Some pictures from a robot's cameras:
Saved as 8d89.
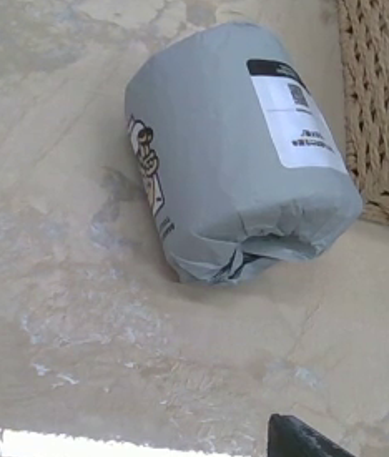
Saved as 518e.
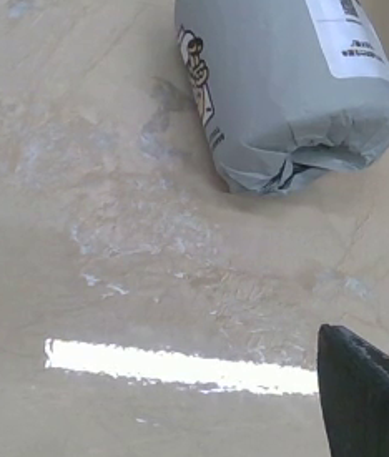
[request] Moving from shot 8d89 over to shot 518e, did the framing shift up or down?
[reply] down
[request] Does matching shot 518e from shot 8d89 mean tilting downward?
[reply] yes
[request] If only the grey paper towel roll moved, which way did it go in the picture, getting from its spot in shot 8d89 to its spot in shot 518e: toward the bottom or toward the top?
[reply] toward the top
